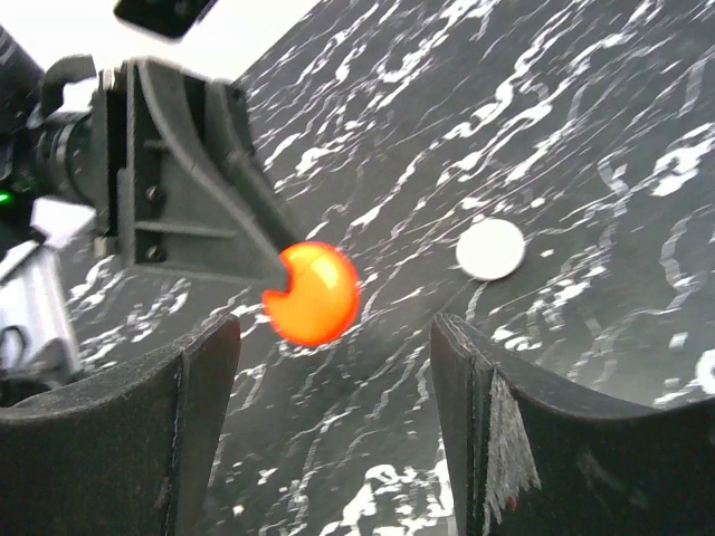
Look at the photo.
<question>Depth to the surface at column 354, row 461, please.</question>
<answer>32.6 cm</answer>
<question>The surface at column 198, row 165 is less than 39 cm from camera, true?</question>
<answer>Yes</answer>
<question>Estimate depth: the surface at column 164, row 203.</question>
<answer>21.9 cm</answer>
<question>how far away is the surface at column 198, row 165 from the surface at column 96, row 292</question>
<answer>44.8 cm</answer>
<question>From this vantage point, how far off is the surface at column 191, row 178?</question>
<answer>20.9 cm</answer>
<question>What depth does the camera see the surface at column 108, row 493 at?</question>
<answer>6.7 cm</answer>
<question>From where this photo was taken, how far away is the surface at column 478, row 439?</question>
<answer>9.5 cm</answer>
